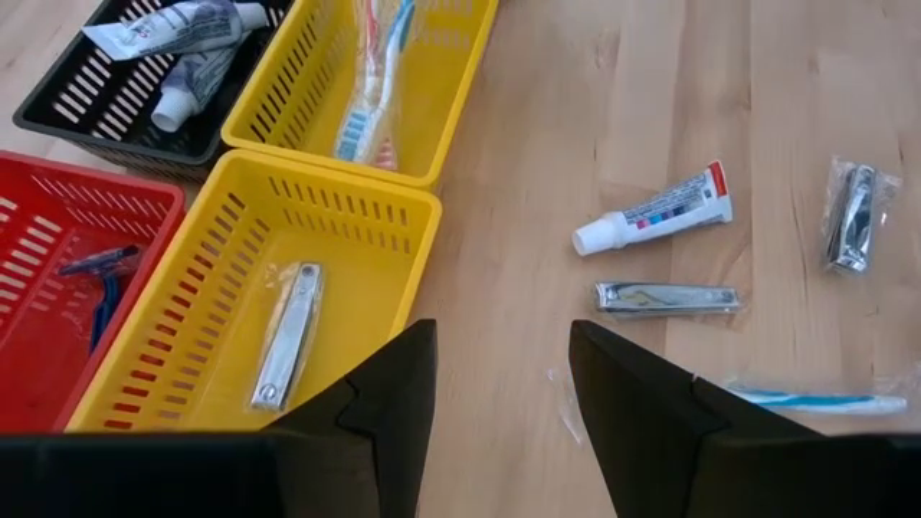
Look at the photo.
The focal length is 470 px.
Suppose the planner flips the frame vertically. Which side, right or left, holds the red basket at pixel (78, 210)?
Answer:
left
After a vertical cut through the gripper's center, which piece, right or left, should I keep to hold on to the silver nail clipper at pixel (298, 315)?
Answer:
left
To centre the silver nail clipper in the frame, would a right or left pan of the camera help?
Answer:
left
